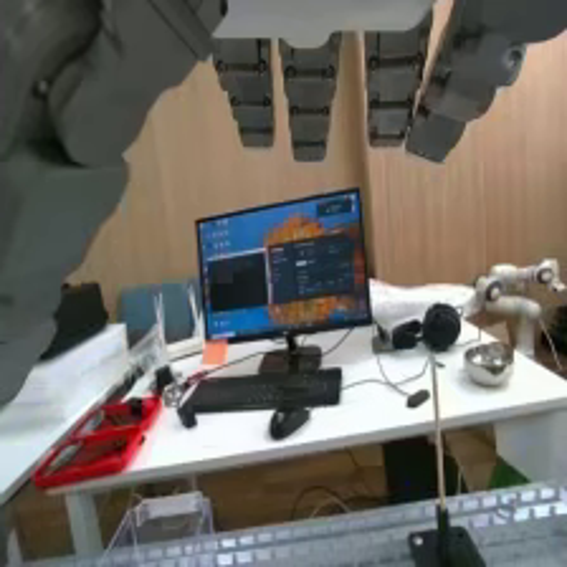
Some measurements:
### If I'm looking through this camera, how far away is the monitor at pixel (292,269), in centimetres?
109.6 cm

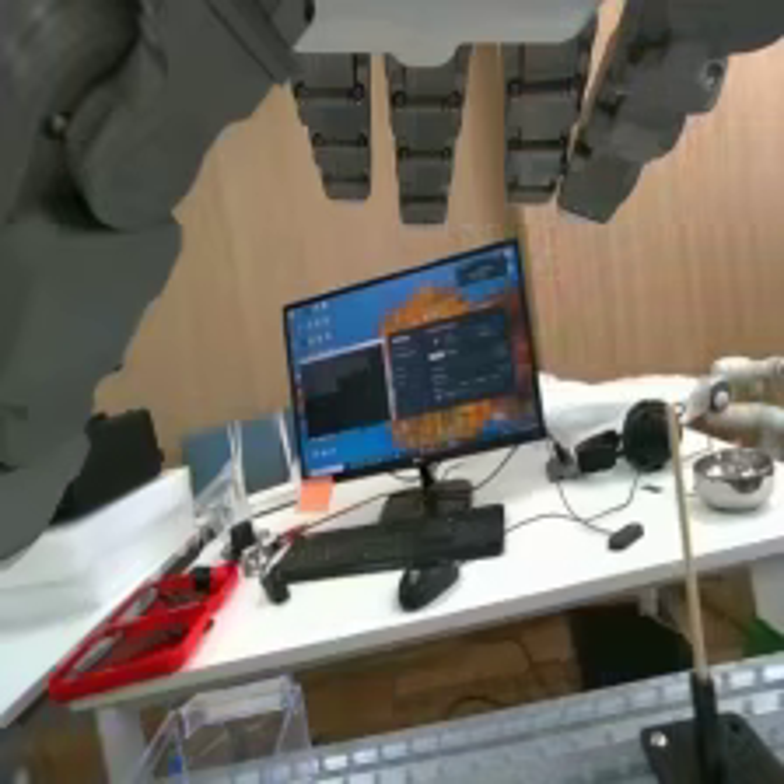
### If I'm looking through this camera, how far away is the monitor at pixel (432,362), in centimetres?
102.8 cm

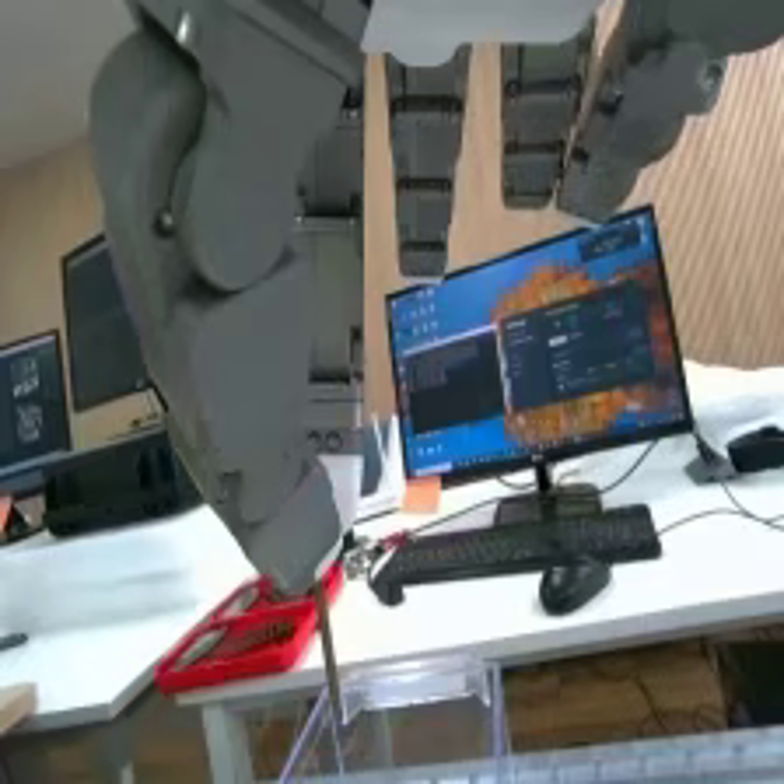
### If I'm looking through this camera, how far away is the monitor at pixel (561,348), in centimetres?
91.1 cm

